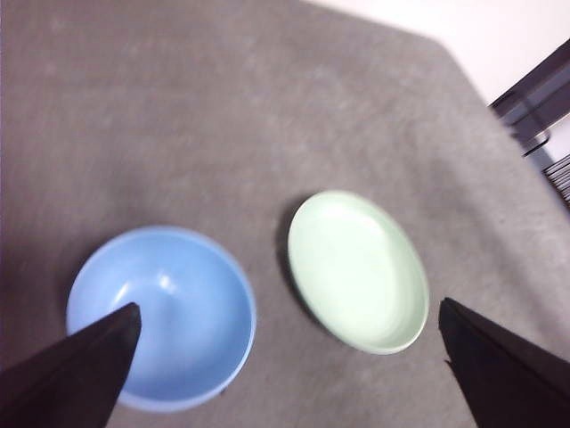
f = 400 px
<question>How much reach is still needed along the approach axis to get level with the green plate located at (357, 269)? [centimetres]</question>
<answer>Approx. 33.3 cm.</answer>
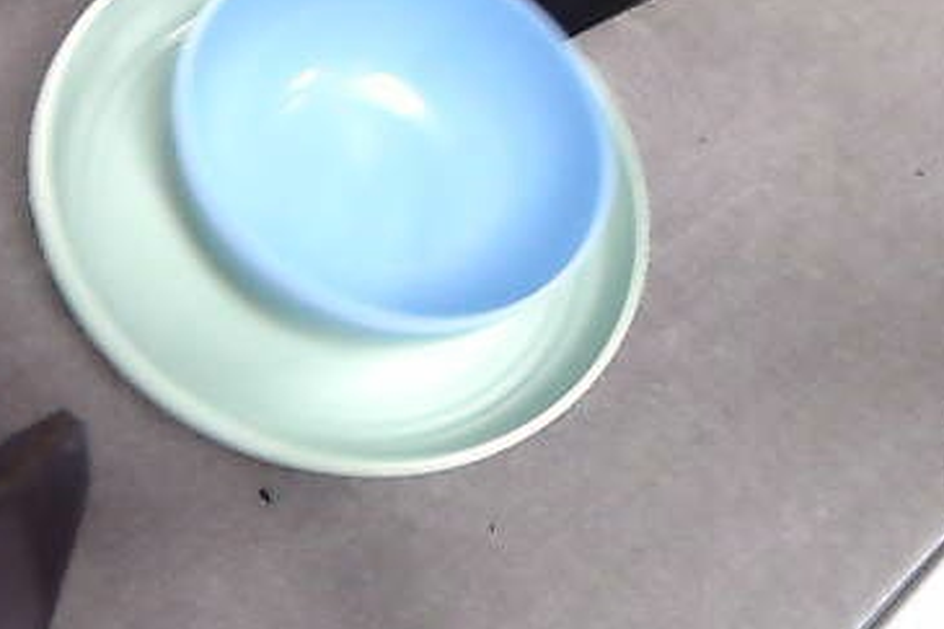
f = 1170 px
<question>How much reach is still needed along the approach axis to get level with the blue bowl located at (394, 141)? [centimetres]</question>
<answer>Approx. 29.7 cm.</answer>
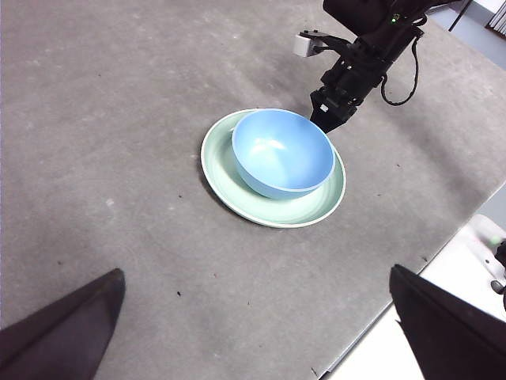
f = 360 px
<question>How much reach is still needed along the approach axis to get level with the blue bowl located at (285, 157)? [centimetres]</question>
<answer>Approx. 39.3 cm.</answer>
